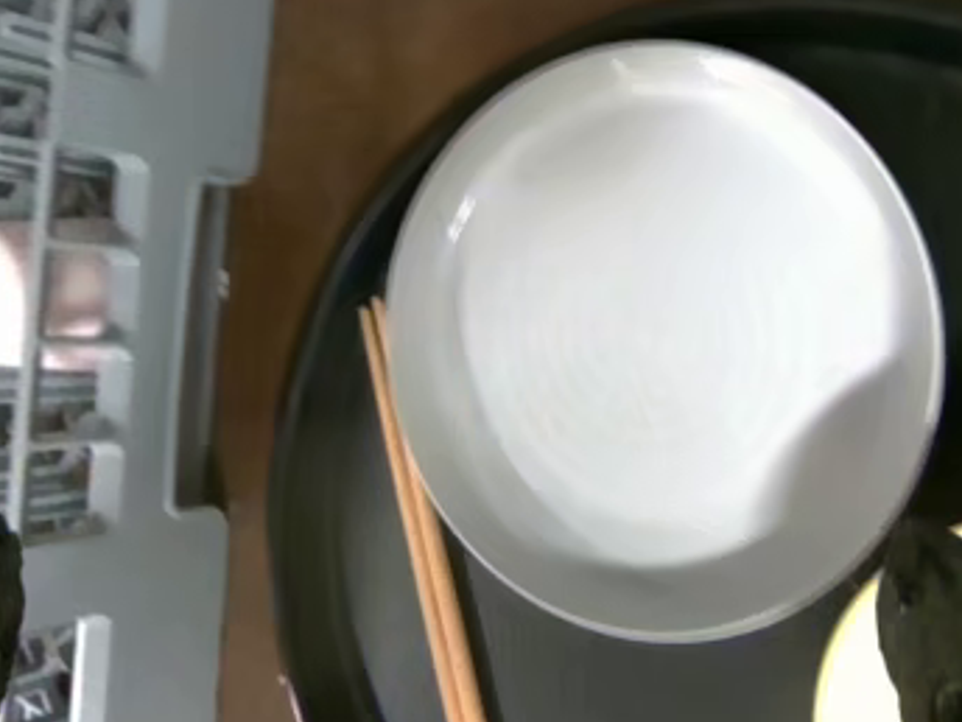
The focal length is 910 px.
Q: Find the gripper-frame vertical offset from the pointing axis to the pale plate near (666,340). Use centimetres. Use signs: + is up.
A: -8.6
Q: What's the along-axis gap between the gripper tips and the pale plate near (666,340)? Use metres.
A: 0.185
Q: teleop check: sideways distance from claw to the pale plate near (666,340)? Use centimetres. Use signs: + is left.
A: -7.2
